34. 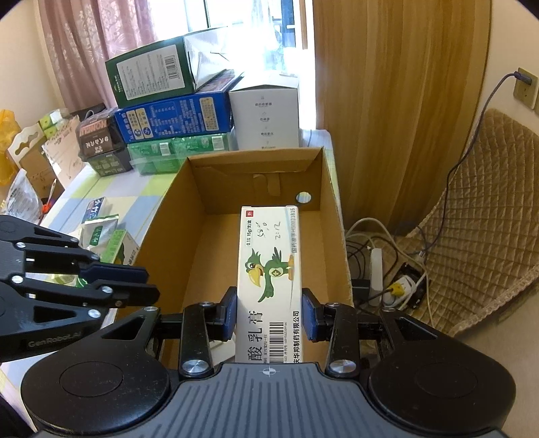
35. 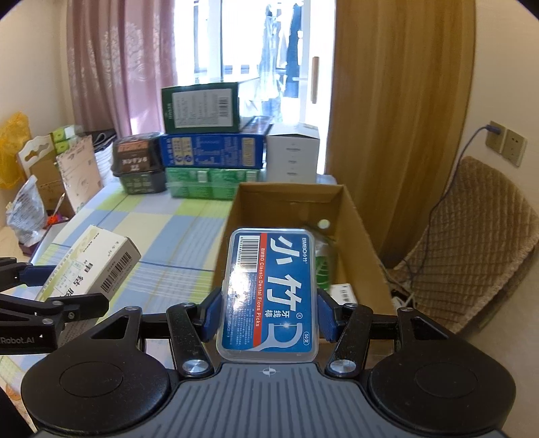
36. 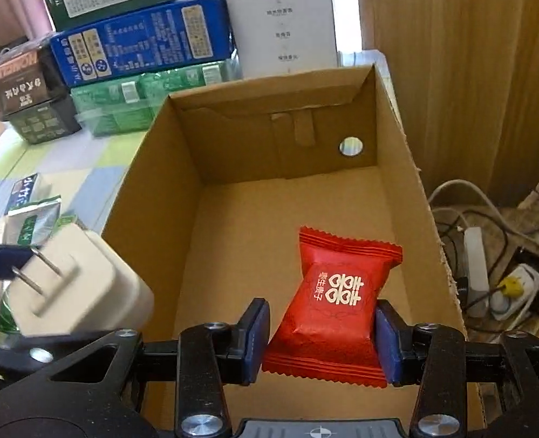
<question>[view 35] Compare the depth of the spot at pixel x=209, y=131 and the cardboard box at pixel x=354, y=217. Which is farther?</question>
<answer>spot at pixel x=209, y=131</answer>
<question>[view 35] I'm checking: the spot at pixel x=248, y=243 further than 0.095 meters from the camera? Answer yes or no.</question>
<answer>yes</answer>
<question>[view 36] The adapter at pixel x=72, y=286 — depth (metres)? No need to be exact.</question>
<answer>0.16</answer>
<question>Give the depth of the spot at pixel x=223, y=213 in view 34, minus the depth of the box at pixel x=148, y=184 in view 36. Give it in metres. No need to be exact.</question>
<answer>0.11</answer>
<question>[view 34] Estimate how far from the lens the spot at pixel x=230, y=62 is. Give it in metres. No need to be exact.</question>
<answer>0.56</answer>
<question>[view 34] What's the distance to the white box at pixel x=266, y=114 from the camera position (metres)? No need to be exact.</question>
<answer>0.46</answer>
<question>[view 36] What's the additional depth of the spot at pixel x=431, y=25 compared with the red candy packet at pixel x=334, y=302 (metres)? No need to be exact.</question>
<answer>0.47</answer>
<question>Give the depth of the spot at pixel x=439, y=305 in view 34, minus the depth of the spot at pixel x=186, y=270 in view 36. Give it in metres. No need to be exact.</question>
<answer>0.20</answer>
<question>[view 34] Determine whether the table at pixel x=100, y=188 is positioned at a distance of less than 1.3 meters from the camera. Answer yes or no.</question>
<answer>yes</answer>
